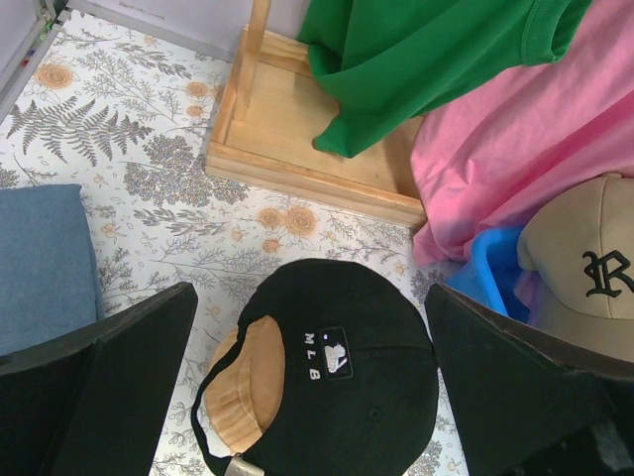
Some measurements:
Suppose the blue-grey cloth near <50, 273> and a cup placed at the exact middle of the image trade positions. Which way does the cup travel, right or left?
Left
In normalised coordinates running from -1 at the left edge to +1 at the right edge, is the pink T-shirt near <542, 129>'s horizontal coordinate negative or positive?
Positive
Sorting the image centre and the blue-grey cloth near <50, 273> by x ascending, which comes first, the object or the centre?
The object
